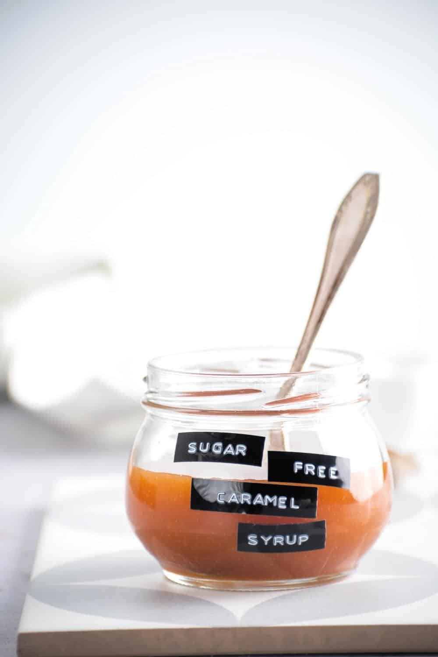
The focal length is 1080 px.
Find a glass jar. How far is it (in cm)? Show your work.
Pixel: (256, 468)
Endpoints: (128, 468), (389, 470)
Size in pixels = √((389 - 128)² + (470 - 468)²) = 261 px
Real size ≈ 8.1 cm
Distance from the camera = focal length · real size / size in pixels = 1080 · 8.1 / 261 = 33.5 cm
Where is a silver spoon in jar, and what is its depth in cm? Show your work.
Pixel: (339, 258)
Endpoints: (281, 398), (372, 173)
Size in pixels = √((372 - 281)² + (398 - 173)²) = 243 px
Real size ≈ 7.8 cm
Distance from the camera = focal length · real size / size in pixels = 1080 · 7.8 / 243 = 34.7 cm
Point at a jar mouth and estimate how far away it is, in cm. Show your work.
Pixel: (255, 380)
Endpoints: (147, 382), (368, 378)
Size in pixels = √((368 - 147)² + (382 - 378)²) = 221 px
Real size ≈ 7.0 cm
Distance from the camera = focal length · real size / size in pixels = 1080 · 7.0 / 221 = 34.2 cm
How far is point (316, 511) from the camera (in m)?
0.330
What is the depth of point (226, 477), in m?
0.330
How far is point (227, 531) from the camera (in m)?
0.328
